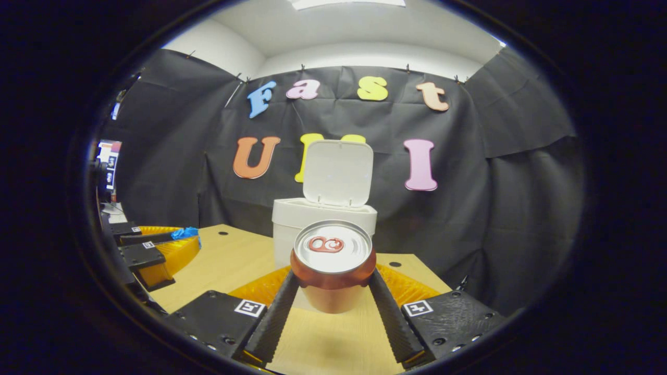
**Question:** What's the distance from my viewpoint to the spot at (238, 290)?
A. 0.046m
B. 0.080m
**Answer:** B. 0.080m

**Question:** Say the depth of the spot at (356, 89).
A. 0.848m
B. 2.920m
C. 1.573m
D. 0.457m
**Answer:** A. 0.848m

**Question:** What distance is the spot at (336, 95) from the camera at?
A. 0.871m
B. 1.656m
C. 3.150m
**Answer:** A. 0.871m

